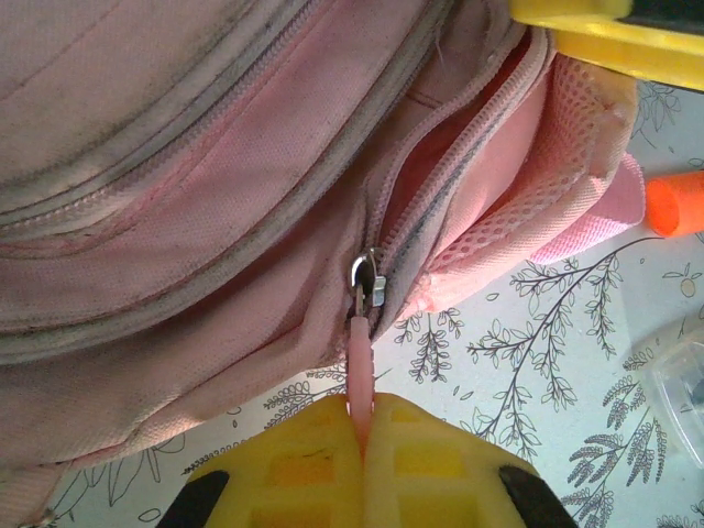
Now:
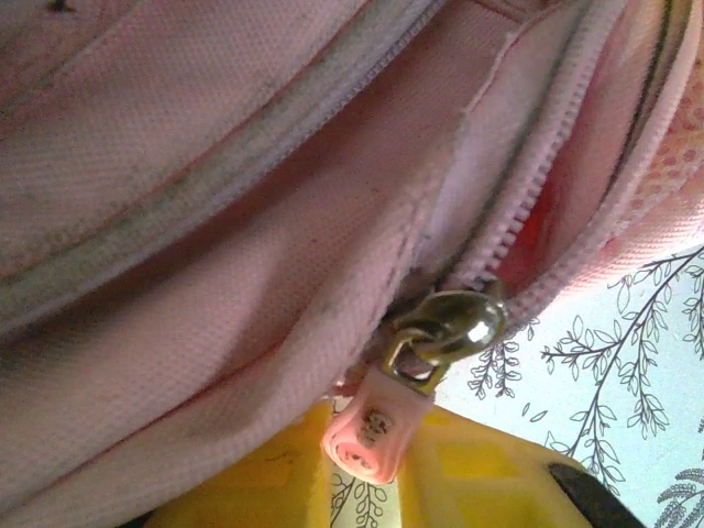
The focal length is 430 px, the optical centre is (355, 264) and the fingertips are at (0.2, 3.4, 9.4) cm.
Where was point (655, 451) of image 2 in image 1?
[566, 421]
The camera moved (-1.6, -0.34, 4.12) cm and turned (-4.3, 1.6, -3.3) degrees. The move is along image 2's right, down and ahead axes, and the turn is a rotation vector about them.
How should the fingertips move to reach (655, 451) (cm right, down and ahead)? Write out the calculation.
Match in image 1: (566, 421)
Lens distortion: small
Corrected for the turn = (566, 421) rotated by (4.3, -1.6, 3.3) degrees = (538, 395)
Parallax in x = 538 - 655 = -117 px
Pixels from centre = 538 - 355 = 183 px
Depth = (focal length × move right - pixels from centre × move ahead) / parallax = (430 × (-1.6) - 183 × 4.12) / (-117) = (-688 - 753.96) / (-117) = -1441.96 / (-117) = 12.3 cm
Right of the camera = (x - centre x) × depth / focal length = (655 - 355) × 12.3 / 430 = 8.6 cm
Down from the camera = (y - centre y) × depth / focal length = (451 - 264) × 12.3 / 430 = 5.3 cm
From the fingertips = (right, down, depth) - fingertips = (8.6, 5.3, 12.3) - (0.2, 3.4, 9.4) = (8.4, 1.9, 2.9) cm
Would the fingertips close on that exact spot? no
